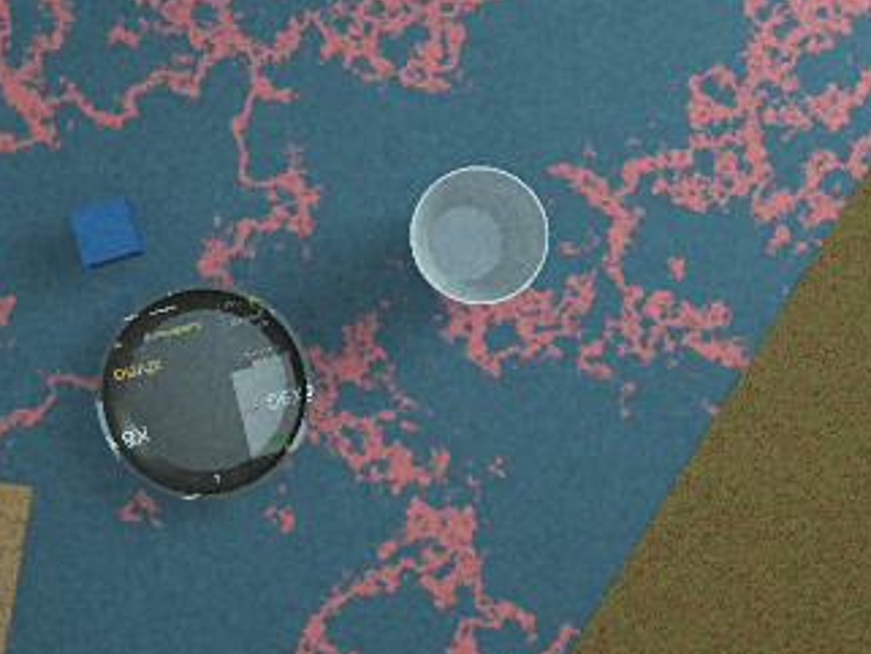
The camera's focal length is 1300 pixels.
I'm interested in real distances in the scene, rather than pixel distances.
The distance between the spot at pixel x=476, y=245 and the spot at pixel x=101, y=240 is 237 mm.
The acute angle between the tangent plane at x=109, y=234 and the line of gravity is 90 degrees.
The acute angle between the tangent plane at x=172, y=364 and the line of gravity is 90 degrees.
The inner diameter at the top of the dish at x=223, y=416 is 128 mm.
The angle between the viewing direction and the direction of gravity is 5 degrees.
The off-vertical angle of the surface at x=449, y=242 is 90 degrees.
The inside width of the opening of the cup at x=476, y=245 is 78 mm.
